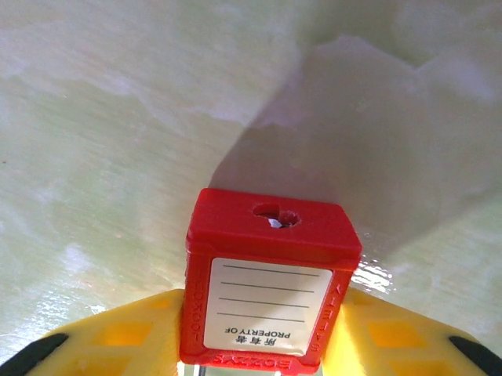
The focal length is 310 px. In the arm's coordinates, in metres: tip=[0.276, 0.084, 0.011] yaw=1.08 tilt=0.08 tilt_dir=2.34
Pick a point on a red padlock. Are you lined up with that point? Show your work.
Red padlock: pixel (271, 275)
Where the gripper would land: (254, 284)
Error right in the image: about 0.003 m
Error up in the image: about 0.023 m
Image right, in the arm's axes = (cos(yaw), sin(yaw)) = (cos(1.08), sin(1.08)) = (0.471, 0.882)
Image up, in the arm's axes = (-sin(yaw), cos(yaw)) = (-0.882, 0.471)
Move = error right * image right + error up * image up = 0.003 * (0.471, 0.882) + 0.023 * (-0.882, 0.471) = (-0.019, 0.013) m
Goal = tip + move = (0.276, 0.084) + (-0.019, 0.013) = (0.257, 0.097) m
Length of the move = sqrt((-0.019)^2 + 0.013^2) = 0.023 m
Lined up (within 0.02 m)? 0.023 >= 0.02, so no
